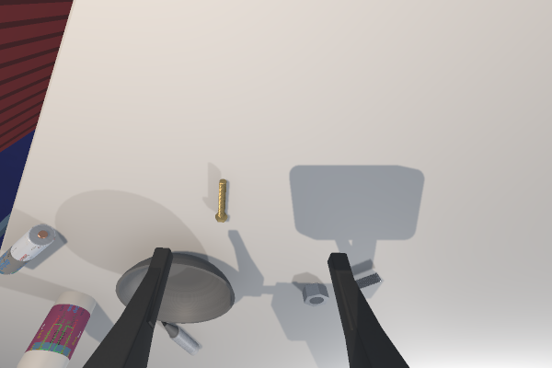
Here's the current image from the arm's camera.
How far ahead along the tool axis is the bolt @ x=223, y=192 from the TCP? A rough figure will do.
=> 70 millimeters.
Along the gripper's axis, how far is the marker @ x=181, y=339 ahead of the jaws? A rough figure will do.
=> 34 millimeters.
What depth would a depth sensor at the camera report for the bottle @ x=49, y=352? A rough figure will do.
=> 248 millimeters.
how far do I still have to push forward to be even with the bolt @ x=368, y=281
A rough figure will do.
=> 61 millimeters.
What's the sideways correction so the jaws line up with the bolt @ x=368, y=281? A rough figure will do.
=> 132 millimeters to the right.
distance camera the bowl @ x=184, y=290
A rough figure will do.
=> 286 millimeters.
